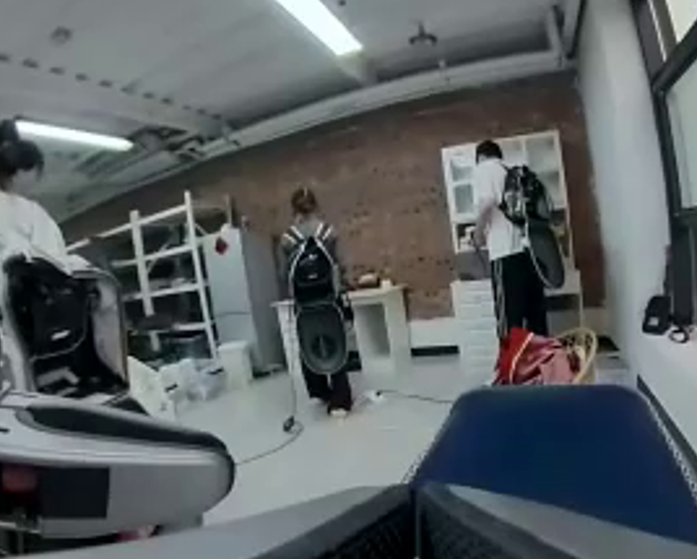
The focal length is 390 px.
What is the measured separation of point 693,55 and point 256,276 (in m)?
4.011

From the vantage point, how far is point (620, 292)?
2.541 m

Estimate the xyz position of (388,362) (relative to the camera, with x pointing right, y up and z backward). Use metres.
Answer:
(0.370, -0.788, -3.657)

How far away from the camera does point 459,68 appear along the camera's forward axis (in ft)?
10.286

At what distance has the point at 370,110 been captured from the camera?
3.891 m

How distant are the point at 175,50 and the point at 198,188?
2080 millimetres

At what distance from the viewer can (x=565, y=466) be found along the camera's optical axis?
47.1cm

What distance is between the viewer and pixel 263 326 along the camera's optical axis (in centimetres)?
416.0

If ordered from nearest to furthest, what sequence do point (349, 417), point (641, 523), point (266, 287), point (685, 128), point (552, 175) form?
point (641, 523) → point (685, 128) → point (349, 417) → point (552, 175) → point (266, 287)

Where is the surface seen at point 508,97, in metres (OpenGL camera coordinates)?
(1.461, 1.743, -3.330)

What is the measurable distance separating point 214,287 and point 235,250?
480 millimetres

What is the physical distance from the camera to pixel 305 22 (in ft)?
7.480

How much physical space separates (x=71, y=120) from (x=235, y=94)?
1654 mm

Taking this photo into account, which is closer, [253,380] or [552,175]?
[552,175]

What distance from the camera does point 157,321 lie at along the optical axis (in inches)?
175.13

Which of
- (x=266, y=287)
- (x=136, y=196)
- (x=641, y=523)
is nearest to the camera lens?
(x=641, y=523)

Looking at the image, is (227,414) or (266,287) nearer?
(227,414)

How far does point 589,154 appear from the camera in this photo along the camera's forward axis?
10.036ft

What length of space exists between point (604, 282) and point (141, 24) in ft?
14.160

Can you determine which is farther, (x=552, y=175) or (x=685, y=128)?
(x=552, y=175)

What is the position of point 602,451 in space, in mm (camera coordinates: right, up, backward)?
(348, -243, -452)

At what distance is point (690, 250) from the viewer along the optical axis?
1.884 meters

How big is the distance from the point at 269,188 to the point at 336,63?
1636mm
